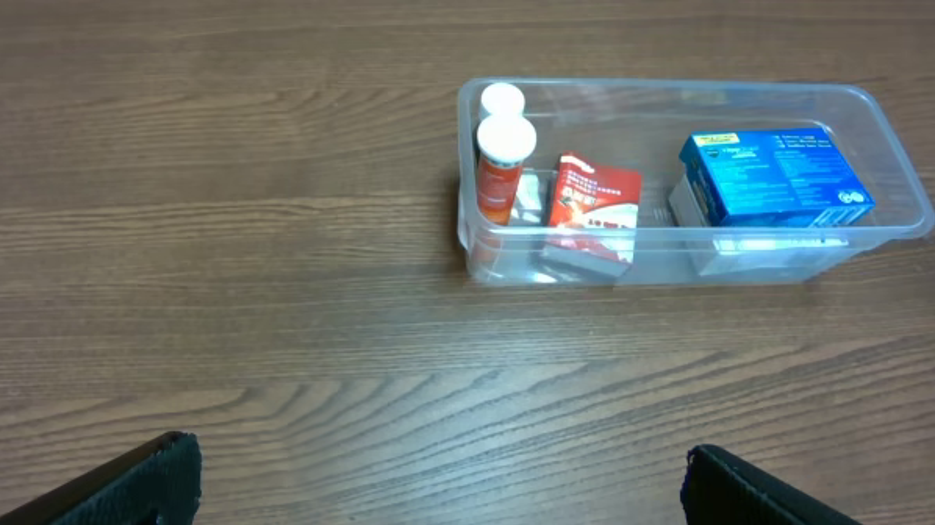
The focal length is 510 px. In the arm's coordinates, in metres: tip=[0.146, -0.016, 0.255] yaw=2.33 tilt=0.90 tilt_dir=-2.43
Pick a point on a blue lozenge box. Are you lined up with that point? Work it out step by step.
Blue lozenge box: pixel (773, 178)
Going straight down, the gripper lands at: (409, 504)
Gap right in the picture ≈ 0.264 m
Gap up in the picture ≈ 0.225 m
Picture right, in the arm's axes = (cos(yaw), sin(yaw)) = (cos(2.33), sin(2.33)) = (-0.688, 0.725)
Picture up, in the arm's axes = (-sin(yaw), cos(yaw)) = (-0.725, -0.688)
Move = gap right · picture right + gap up · picture up = 0.264 · (-0.688, 0.725) + 0.225 · (-0.725, -0.688) = (-0.345, 0.037) m
New position = tip + move = (0.146, -0.016) + (-0.345, 0.037) = (-0.199, 0.021) m
Distance to move = √((-0.345)² + 0.037²) = 0.347 m
Lined up (within 0.02 m)? 0.347 ≥ 0.02, so no
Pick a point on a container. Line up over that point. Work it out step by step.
Container: pixel (616, 119)
Going straight down, the gripper lands at: (409, 504)
Gap right in the picture ≈ 0.155 m
Gap up in the picture ≈ 0.282 m
Picture right, in the arm's axes = (cos(yaw), sin(yaw)) = (cos(2.33), sin(2.33)) = (-0.688, 0.725)
Picture up, in the arm's axes = (-sin(yaw), cos(yaw)) = (-0.725, -0.688)
Move = gap right · picture right + gap up · picture up = 0.155 · (-0.688, 0.725) + 0.282 · (-0.725, -0.688) = (-0.311, -0.082) m
New position = tip + move = (0.146, -0.016) + (-0.311, -0.082) = (-0.165, -0.098) m
Distance to move = √((-0.311)² + (-0.082)²) = 0.322 m
Already lined up (within 0.02 m)? 0.322 ≥ 0.02, so no
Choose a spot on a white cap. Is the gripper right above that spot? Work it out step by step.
White cap: pixel (505, 135)
Going straight down, the gripper lands at: (409, 504)
Gap right in the picture ≈ 0.047 m
Gap up in the picture ≈ 0.194 m
Picture right, in the arm's axes = (cos(yaw), sin(yaw)) = (cos(2.33), sin(2.33)) = (-0.688, 0.725)
Picture up, in the arm's axes = (-sin(yaw), cos(yaw)) = (-0.725, -0.688)
Move = gap right · picture right + gap up · picture up = 0.047 · (-0.688, 0.725) + 0.194 · (-0.725, -0.688) = (-0.173, -0.099) m
New position = tip + move = (0.146, -0.016) + (-0.173, -0.099) = (-0.027, -0.115) m
Distance to move = √((-0.173)² + (-0.099)²) = 0.199 m
Lined up (within 0.02 m)? 0.199 ≥ 0.02, so no
